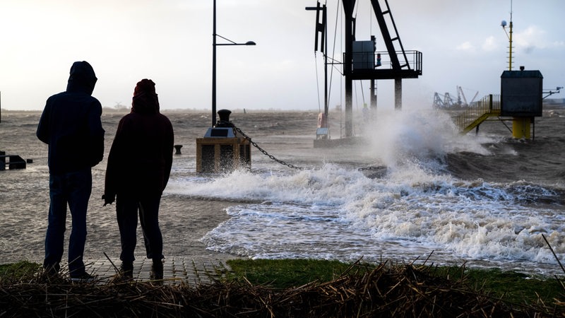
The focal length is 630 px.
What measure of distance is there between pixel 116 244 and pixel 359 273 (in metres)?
5.93

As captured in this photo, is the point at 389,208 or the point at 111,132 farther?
the point at 111,132

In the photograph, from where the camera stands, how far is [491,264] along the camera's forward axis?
7.66 metres

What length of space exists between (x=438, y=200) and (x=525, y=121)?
33077 millimetres

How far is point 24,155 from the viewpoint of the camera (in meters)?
29.9

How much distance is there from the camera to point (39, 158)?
27.4 metres

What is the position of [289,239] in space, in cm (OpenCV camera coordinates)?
(10, 116, 895)

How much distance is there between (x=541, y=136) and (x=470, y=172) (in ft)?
103

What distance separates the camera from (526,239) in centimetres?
866

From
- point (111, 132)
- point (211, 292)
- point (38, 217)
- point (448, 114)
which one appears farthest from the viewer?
point (111, 132)

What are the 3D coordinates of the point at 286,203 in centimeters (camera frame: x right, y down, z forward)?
(8, 95, 1343)

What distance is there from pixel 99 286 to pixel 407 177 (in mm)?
15449

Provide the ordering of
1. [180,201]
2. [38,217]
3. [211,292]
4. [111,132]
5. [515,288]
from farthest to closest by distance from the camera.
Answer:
[111,132] → [180,201] → [38,217] → [515,288] → [211,292]

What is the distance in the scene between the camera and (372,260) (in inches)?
292

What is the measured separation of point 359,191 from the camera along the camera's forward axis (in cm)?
1426

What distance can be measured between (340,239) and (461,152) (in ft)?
83.0

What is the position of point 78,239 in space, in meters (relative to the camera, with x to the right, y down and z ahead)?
(-1.83, 0.72, 5.59)

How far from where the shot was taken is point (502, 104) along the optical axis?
40.6 m

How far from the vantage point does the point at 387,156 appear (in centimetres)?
2653

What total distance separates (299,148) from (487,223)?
27.1 m

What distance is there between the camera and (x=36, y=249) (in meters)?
8.09

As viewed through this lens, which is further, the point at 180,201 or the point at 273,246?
the point at 180,201

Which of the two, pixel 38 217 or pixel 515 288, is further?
pixel 38 217
